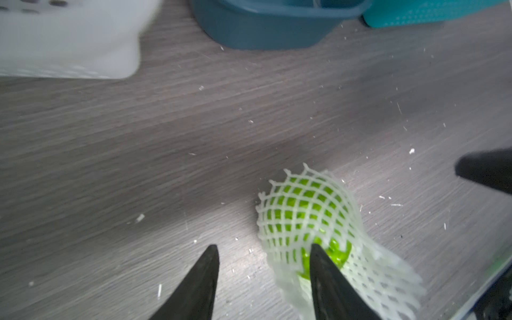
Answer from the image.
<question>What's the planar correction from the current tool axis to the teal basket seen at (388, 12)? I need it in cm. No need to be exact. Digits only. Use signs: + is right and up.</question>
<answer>(+14, +13)</answer>
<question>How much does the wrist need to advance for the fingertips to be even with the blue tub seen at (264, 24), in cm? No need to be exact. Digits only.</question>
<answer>9</answer>
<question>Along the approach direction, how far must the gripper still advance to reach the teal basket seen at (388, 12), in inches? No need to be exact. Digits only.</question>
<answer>7</answer>
